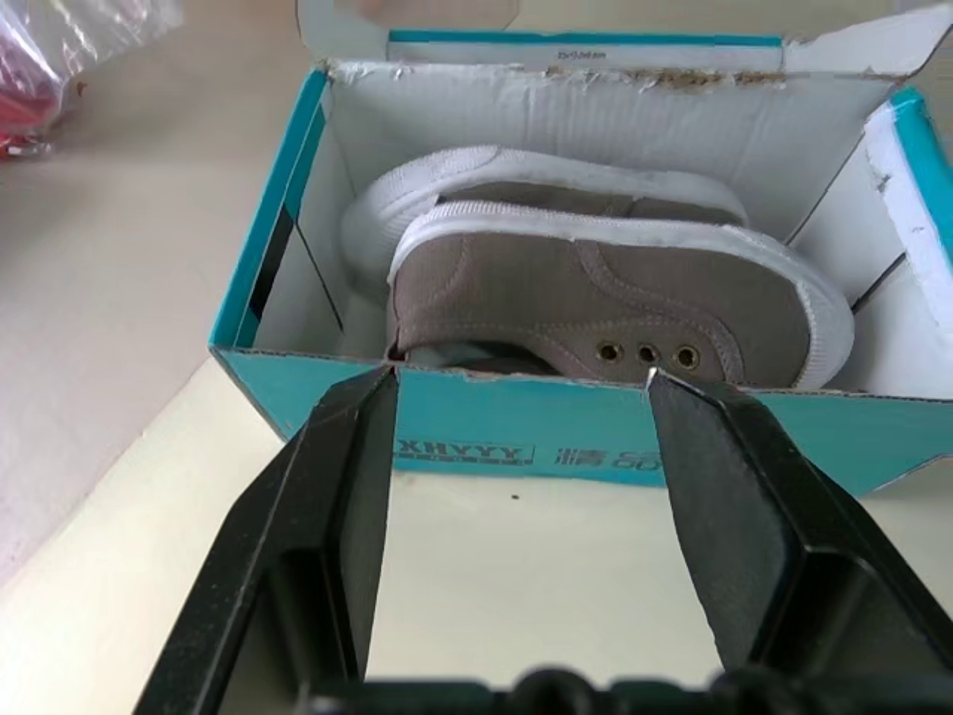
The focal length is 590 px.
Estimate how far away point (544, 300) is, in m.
0.178
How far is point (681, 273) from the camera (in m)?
0.179
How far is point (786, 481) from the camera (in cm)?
6.5
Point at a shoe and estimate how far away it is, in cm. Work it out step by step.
Pixel: (611, 298)
Edge pixels: (389, 276), (851, 320)
Apparent size = sqrt((851 - 389)^2 + (320 - 276)^2) = 464 px
True size: about 15.2 cm
Distance = focal length * true size / apparent size = 590 * 15.2 / 464 = 19.3 cm
